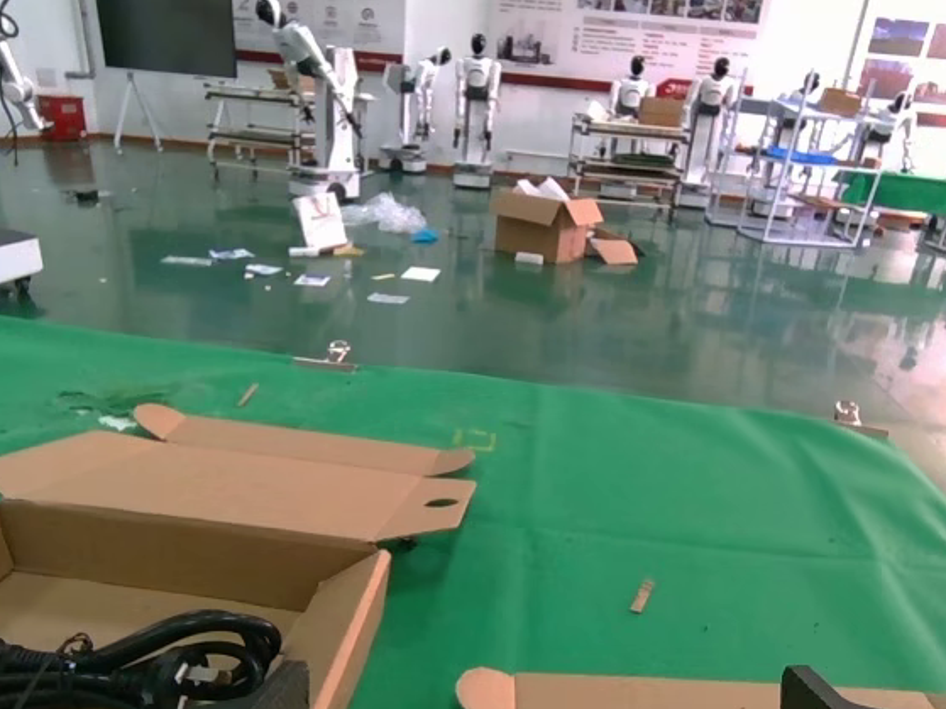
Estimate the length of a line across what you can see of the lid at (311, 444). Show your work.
True size ~ 28.9 cm
Endpoints: (136, 420), (464, 466)
Size in the image = sqrt((464 - 136)**2 + (466 - 420)**2) = 331 px
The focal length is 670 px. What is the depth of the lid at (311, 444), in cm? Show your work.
Depth = focal length * true size / size in the image = 670 * 28.9 / 331 = 58.5 cm
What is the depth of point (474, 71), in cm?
548.4
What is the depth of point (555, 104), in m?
5.650
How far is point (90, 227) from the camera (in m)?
4.014
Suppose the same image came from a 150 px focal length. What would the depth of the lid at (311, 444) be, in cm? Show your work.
Depth = focal length * true size / size in the image = 150 * 28.9 / 331 = 13.1 cm
